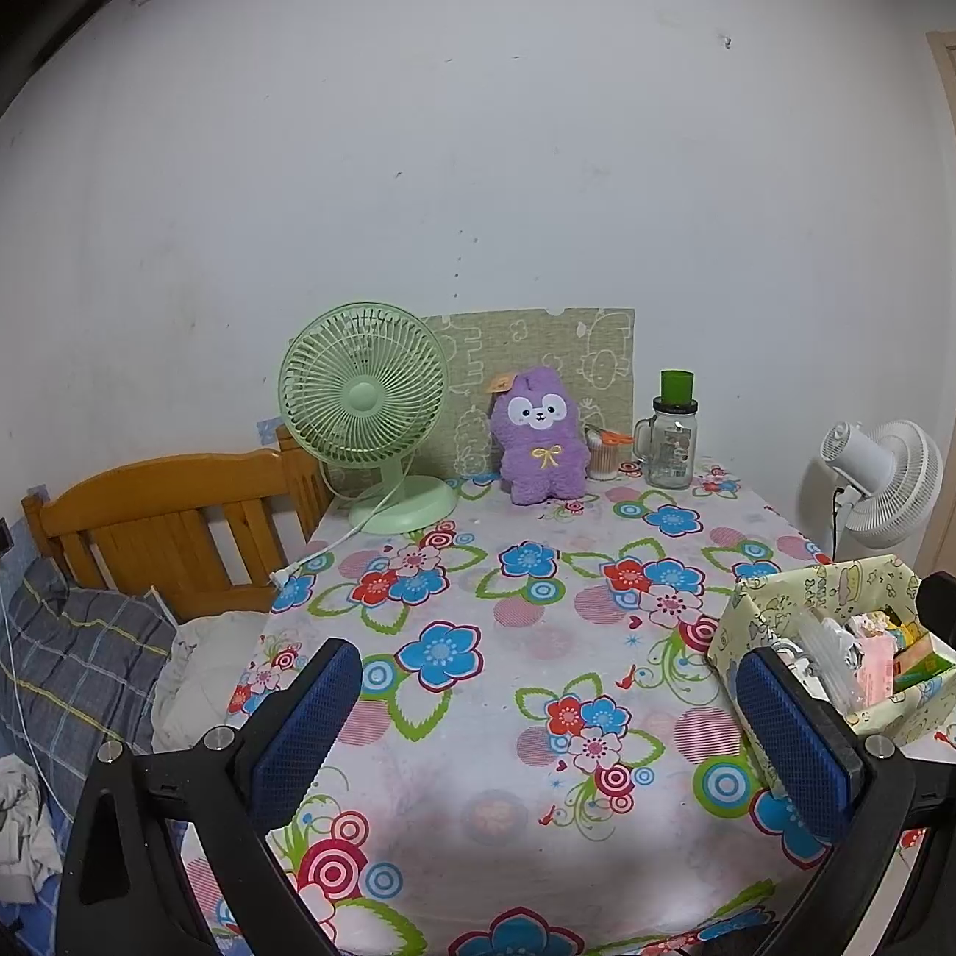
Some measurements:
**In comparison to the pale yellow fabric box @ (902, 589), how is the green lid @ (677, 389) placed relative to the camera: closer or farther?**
farther

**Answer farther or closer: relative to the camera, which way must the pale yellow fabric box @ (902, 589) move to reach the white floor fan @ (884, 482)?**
farther

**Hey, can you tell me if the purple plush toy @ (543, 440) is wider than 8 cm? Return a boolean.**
true

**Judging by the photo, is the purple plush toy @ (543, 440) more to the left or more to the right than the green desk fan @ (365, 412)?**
right

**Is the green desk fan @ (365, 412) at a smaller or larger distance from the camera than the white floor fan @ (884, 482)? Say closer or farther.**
closer

